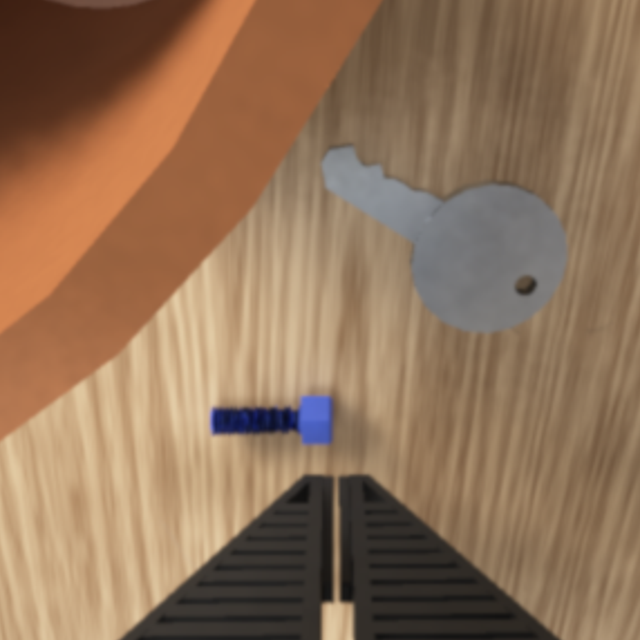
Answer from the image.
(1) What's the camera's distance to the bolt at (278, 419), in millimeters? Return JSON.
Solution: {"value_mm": 153}
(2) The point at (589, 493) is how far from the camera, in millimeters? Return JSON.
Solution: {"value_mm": 167}
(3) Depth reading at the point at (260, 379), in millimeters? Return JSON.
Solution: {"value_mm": 156}
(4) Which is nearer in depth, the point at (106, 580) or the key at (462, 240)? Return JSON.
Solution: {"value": "key at (462, 240)"}
